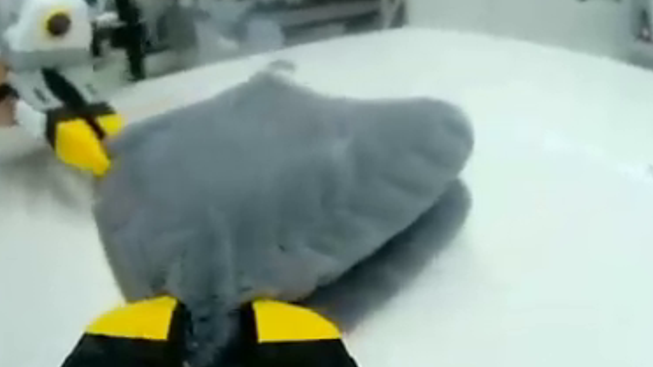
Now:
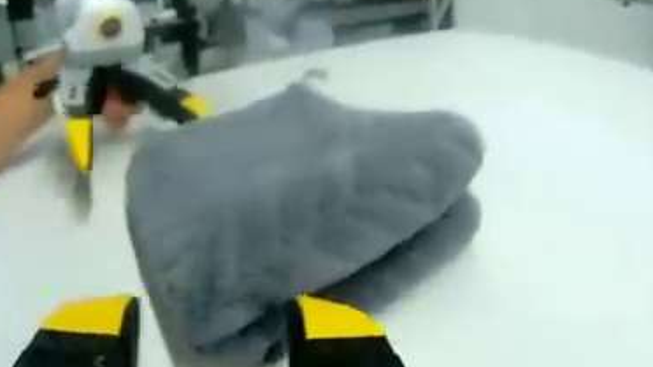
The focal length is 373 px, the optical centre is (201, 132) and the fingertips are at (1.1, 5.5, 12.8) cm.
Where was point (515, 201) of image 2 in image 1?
[501, 195]
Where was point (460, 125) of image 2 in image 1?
[451, 113]
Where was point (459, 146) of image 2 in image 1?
[451, 134]
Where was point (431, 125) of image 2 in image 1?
[421, 113]
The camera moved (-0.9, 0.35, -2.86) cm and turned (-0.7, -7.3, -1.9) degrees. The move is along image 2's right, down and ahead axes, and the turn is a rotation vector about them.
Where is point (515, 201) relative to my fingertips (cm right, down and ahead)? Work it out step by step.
In image 1: (501, 195)
Lens distortion: too large to triangulate
Depth ≈ 18.5 cm
Right of the camera ≈ 21.5 cm
Down from the camera ≈ 4.7 cm
From the fingertips = (right, down, depth) - fingertips = (21.5, 4.7, 18.5) - (1.1, 5.5, 12.8) = (20.4, -0.8, 5.7) cm
Between the fingers? no
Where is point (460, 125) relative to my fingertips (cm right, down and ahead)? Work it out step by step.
In image 1: (451, 113)
Lens distortion: too large to triangulate
Depth ≈ 13.9 cm
Right of the camera ≈ 11.7 cm
Down from the camera ≈ -0.3 cm
From the fingertips = (right, down, depth) - fingertips = (11.7, -0.3, 13.9) - (1.1, 5.5, 12.8) = (10.6, -5.8, 1.1) cm
Between the fingers? no
